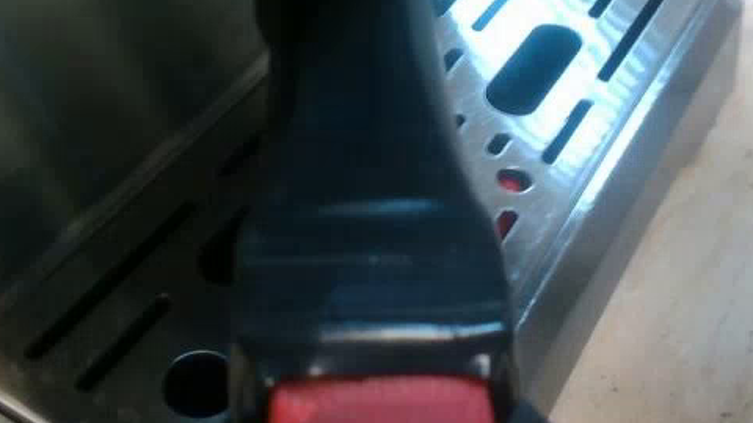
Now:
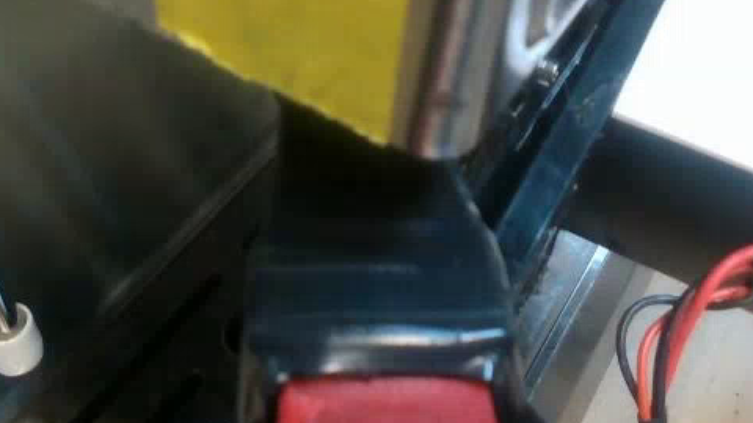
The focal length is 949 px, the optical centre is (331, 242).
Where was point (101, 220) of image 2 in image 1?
[58, 133]
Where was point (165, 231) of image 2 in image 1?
[134, 155]
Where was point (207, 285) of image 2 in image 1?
[179, 212]
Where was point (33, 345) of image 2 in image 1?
out of view
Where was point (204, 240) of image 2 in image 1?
[177, 167]
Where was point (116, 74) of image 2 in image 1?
out of view
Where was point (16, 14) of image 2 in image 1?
out of view
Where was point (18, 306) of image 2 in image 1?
out of view
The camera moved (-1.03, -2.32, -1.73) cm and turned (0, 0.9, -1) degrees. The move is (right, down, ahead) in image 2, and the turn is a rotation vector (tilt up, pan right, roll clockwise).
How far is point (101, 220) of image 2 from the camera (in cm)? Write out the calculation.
Match in image 1: (58, 133)
Lens distortion: small
With the camera's turn undone = (58, 133) rotated by (0, -0.9, 1) degrees = (44, 128)
Disparity in y = 128 - 220 = -92 px
Pixels from centre = 128 - 242 = -114 px
Depth = (focal length * move down - pixels from centre * move ahead) / disparity = (949 * (-2.32) - (-114) * (-1.73)) / (-92) = (-2201.68 - 197.22) / (-92) = -2398.9 / (-92) = 26.1 cm
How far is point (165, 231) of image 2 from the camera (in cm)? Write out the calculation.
Match in image 1: (134, 155)
Lens distortion: small
With the camera's turn undone = (134, 155) rotated by (0, -0.9, 1) degrees = (120, 151)
Disparity in y = 151 - 231 = -80 px
Pixels from centre = 151 - 242 = -91 px
Depth = (focal length * move down - pixels from centre * move ahead) / disparity = (949 * (-2.32) - (-91) * (-1.73)) / (-80) = (-2201.68 - 157.43) / (-80) = -2359.11 / (-80) = 29.5 cm
